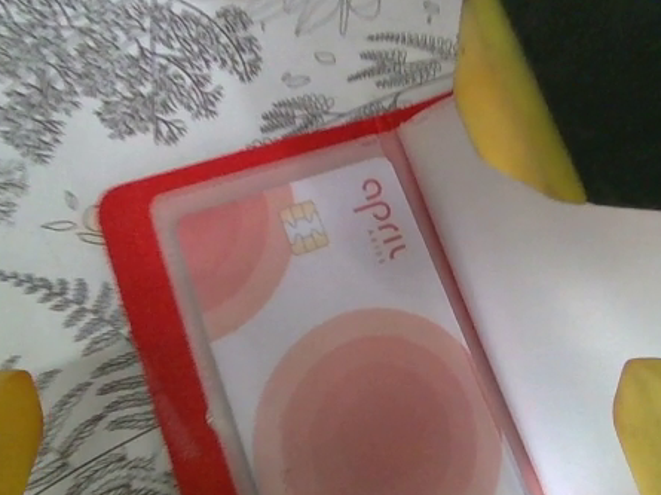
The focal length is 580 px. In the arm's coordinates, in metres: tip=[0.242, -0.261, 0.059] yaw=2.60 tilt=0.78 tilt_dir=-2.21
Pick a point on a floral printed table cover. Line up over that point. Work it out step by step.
Floral printed table cover: pixel (34, 61)
Going straight down, the gripper lands at: (313, 389)
Offset right in the image ≈ -0.072 m
Offset up in the image ≈ 0.084 m
Image right, in the arm's axes = (cos(yaw), sin(yaw)) = (cos(2.60), sin(2.60)) = (-0.857, 0.516)
Image up, in the arm's axes = (-sin(yaw), cos(yaw)) = (-0.516, -0.857)
Move = offset right × image right + offset up × image up = -0.072 × (-0.857, 0.516) + 0.084 × (-0.516, -0.857) = (0.018, -0.109) m
New position = tip + move = (0.242, -0.261) + (0.018, -0.109) = (0.260, -0.370) m
Length of the move = √(0.018² + (-0.109)²) = 0.110 m
Lined up before the move (within 0.02 m)? 0.110 ≥ 0.02, so no
